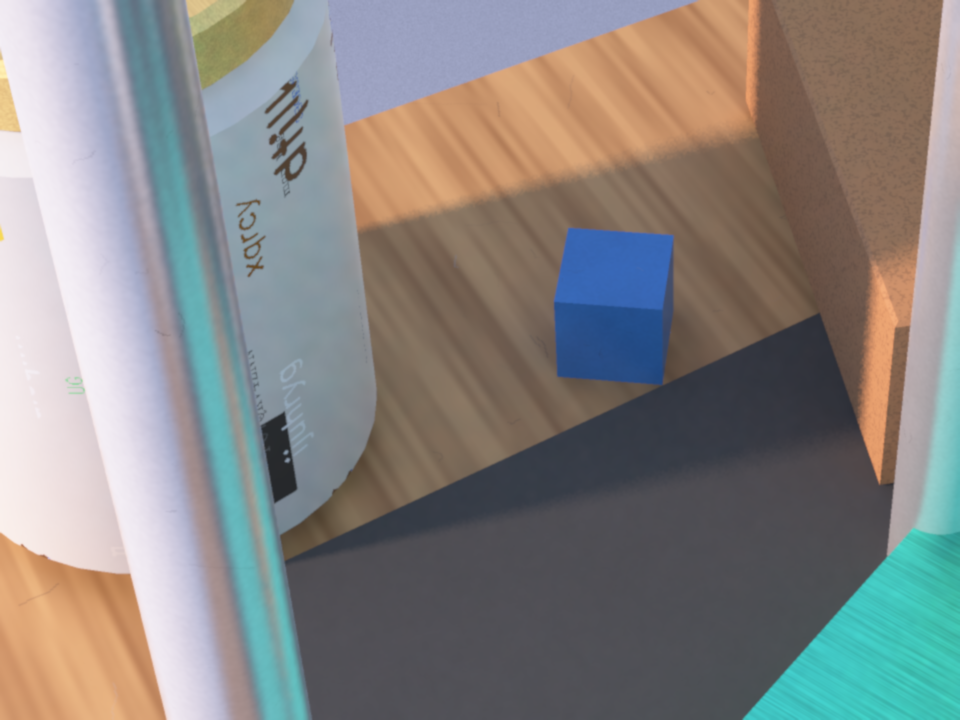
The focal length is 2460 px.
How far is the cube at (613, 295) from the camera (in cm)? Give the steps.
True size ≈ 3.1 cm
Edges: (608, 380), (618, 231)
Size in pixels = √((618 - 608)² + (380 - 231)²) = 149 px
Distance from the camera = focal length × true size / size in pixels = 2460 × 3.1 / 149 = 51.2 cm
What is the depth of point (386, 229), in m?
0.545
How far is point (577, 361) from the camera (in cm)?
50.7
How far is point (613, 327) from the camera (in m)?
0.498
